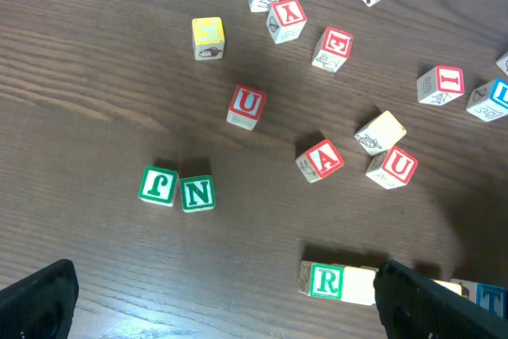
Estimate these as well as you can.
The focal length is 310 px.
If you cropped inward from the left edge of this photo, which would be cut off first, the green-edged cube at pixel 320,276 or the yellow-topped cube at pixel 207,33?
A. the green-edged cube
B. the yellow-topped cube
B
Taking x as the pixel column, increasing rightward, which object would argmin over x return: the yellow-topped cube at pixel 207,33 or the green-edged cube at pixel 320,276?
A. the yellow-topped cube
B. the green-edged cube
A
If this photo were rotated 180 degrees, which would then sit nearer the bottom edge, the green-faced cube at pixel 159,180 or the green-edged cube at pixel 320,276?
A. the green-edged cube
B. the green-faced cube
B
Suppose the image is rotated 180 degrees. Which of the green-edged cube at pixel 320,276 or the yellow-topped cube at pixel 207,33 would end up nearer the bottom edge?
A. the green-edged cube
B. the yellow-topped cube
B
